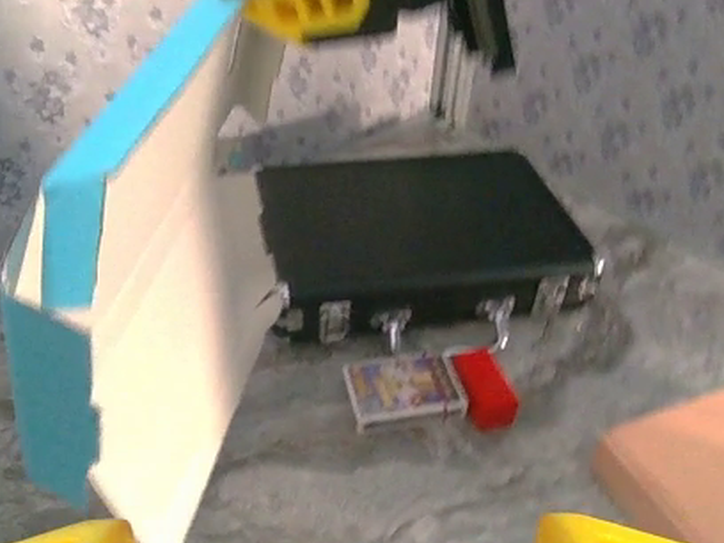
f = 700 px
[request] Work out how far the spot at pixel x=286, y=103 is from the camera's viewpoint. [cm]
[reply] I'd say 81.2 cm.
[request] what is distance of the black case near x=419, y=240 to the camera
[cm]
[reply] Depth: 63.4 cm.
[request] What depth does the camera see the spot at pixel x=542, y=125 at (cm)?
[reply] That's 93.3 cm.
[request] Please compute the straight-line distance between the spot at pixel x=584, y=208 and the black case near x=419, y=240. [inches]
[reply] The distance is about 10.5 in.
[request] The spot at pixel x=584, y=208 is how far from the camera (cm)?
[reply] Roughly 80.6 cm.
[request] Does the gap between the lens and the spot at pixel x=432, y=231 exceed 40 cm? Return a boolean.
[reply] true
